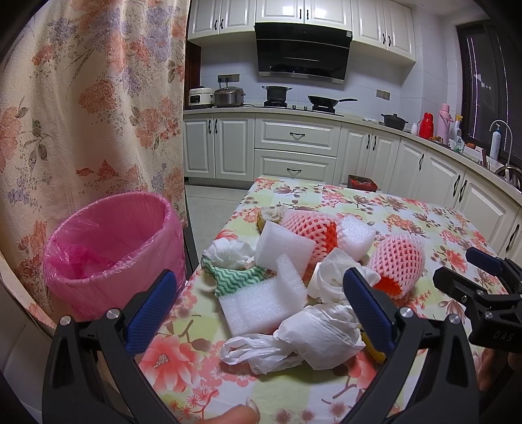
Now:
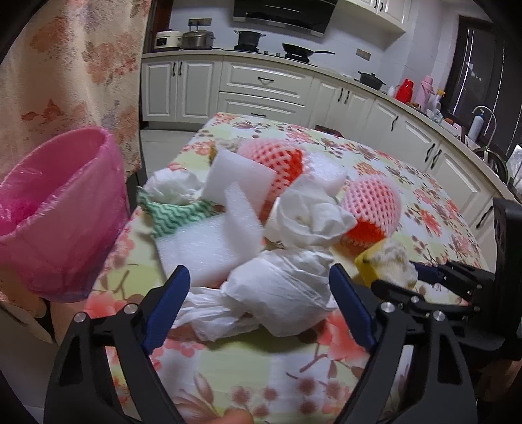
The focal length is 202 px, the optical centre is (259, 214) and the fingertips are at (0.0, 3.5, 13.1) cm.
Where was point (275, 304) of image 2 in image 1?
[315, 344]
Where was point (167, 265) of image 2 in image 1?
[230, 317]
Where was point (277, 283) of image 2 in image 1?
[317, 329]
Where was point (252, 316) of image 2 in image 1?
[297, 355]
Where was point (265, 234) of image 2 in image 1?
[308, 293]
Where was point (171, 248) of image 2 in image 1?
[232, 304]
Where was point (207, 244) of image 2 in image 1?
[262, 301]
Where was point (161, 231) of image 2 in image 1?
[224, 291]
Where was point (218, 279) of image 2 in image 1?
[271, 327]
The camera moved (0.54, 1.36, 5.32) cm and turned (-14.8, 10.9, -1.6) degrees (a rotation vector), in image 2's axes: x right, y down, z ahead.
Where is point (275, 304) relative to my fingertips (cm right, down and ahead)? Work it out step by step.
Match in image 1: (315, 344)
Lens distortion: too large to triangulate
Estimated depth ≈ 12.5 cm
Right of the camera ≈ 1.1 cm
Down from the camera ≈ 6.0 cm
Offset = (right, down, depth) - fingertips = (1.1, 6.0, 12.5) - (0.0, 3.5, 13.1) = (1.1, 2.5, -0.6) cm
Would the fingertips close on that exact spot? no
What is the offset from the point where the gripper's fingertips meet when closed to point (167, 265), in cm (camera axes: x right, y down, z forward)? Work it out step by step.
Match in image 1: (230, 317)
Lens distortion: too large to triangulate
Estimated depth ≈ 15.5 cm
Right of the camera ≈ -7.8 cm
Down from the camera ≈ 4.3 cm
Offset = (right, down, depth) - fingertips = (-7.8, 4.3, 15.5) - (0.0, 3.5, 13.1) = (-7.8, 0.8, 2.4) cm
Would the fingertips close on that exact spot? no
